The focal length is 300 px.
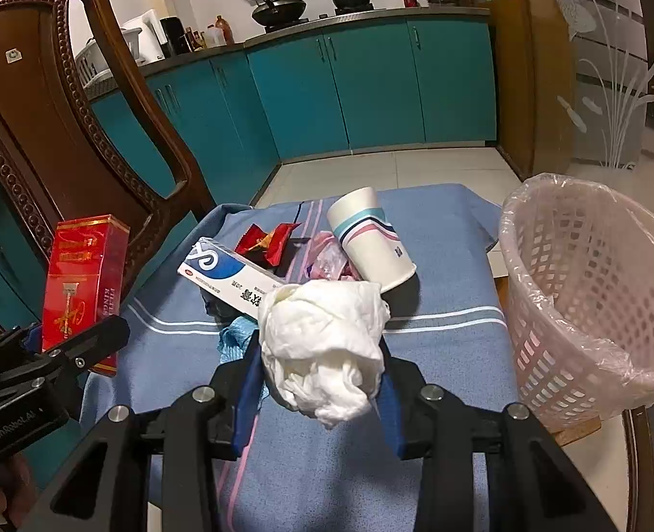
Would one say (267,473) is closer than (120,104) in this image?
Yes

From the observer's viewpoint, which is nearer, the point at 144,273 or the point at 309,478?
the point at 309,478

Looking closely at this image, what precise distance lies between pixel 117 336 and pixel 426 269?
279 mm

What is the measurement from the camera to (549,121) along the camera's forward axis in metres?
0.765

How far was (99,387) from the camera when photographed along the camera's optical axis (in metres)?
0.226

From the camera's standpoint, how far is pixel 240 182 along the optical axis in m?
1.258

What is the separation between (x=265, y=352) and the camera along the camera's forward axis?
0.103m

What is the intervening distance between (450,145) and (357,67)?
25.19 inches

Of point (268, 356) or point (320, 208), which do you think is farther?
point (320, 208)

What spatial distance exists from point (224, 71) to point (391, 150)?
0.964 meters

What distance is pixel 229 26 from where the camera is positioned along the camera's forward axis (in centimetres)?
147.0

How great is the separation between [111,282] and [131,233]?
226mm

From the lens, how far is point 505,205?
0.267 m

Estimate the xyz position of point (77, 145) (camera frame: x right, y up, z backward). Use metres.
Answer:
(-0.295, 0.144, -0.238)

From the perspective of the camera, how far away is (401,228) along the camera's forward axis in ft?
1.175

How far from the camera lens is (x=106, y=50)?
10.22 inches

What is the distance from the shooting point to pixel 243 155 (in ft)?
4.204

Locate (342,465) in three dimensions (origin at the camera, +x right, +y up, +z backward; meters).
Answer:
(0.012, -0.142, -0.178)

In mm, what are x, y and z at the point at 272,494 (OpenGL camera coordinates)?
(-38, -167, -169)

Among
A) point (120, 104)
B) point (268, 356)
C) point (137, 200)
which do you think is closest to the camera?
point (268, 356)

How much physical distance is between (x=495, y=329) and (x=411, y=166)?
1292 mm

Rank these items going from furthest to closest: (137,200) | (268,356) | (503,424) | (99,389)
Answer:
(137,200) > (99,389) > (268,356) > (503,424)

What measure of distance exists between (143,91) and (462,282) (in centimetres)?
49.4
